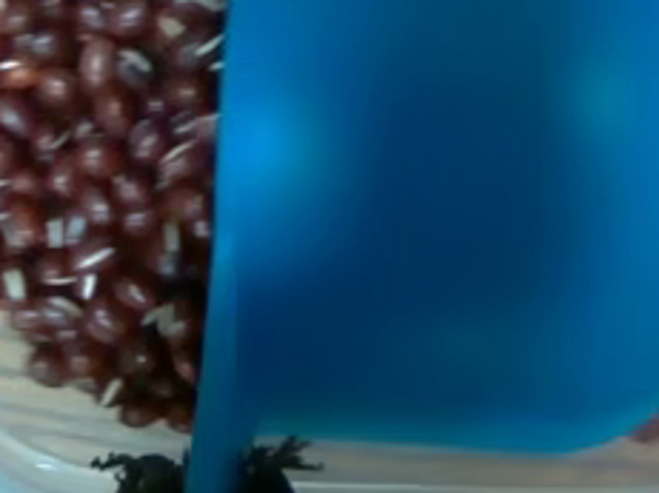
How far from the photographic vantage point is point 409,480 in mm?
205

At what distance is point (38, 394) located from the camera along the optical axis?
19.5 centimetres

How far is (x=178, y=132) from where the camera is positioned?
148 millimetres

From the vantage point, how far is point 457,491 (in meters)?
0.206

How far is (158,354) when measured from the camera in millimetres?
156

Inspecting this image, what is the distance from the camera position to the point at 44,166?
0.151 metres

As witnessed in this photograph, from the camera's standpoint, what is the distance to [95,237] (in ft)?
0.496

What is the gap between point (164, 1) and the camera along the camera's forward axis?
14.6 centimetres

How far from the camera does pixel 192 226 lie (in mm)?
150
